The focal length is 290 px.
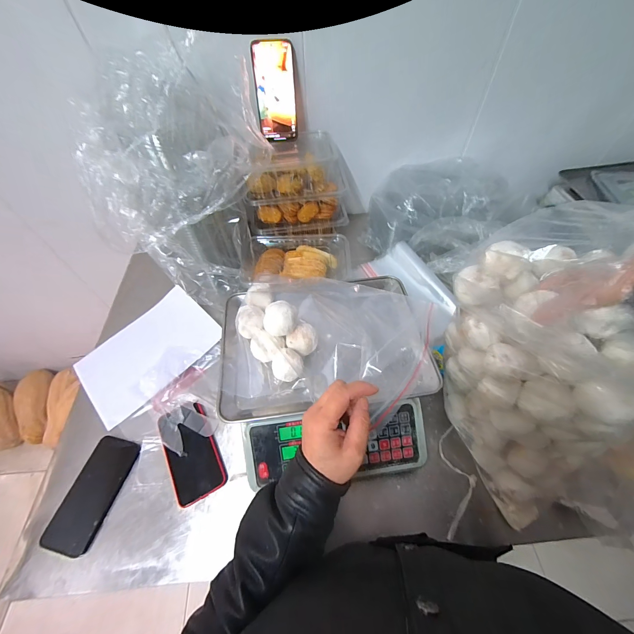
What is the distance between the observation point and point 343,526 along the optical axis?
0.449 meters

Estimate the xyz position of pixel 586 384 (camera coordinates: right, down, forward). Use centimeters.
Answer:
(28.1, 7.1, 30.6)

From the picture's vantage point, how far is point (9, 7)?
2.302 ft

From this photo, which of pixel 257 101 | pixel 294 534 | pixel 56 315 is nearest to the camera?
pixel 294 534

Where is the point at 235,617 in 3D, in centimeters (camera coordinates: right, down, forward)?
(-6.5, 24.2, 23.7)

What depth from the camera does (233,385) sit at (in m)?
0.441

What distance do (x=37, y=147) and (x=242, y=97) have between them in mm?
710

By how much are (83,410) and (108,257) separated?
2.122 feet

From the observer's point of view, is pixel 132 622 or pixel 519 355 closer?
pixel 519 355

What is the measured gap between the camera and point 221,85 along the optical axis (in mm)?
560

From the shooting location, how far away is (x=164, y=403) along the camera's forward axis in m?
0.535

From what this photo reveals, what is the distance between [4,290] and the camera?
3.736 ft

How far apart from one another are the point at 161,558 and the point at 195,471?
0.115 metres

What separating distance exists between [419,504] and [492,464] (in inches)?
5.05

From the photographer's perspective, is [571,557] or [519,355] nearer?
[519,355]

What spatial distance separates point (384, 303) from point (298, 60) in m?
0.534

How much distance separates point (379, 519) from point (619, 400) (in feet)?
1.142

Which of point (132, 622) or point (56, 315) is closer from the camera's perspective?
point (132, 622)

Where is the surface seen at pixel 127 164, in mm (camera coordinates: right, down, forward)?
(-306, -245, 473)

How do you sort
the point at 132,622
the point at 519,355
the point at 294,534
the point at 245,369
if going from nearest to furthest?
the point at 294,534
the point at 519,355
the point at 245,369
the point at 132,622

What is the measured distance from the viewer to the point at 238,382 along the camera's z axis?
44.3 cm

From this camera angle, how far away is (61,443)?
0.543 metres

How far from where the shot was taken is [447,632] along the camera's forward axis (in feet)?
0.548
